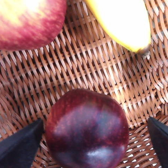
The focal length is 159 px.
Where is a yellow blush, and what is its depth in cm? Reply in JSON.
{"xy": [20, 22], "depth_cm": 8.8}
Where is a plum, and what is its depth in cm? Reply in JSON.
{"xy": [87, 130], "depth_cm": 9.4}
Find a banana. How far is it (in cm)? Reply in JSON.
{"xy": [124, 21], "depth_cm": 11.2}
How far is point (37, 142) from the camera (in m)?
0.112
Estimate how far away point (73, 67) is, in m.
0.154
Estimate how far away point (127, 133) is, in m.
0.110
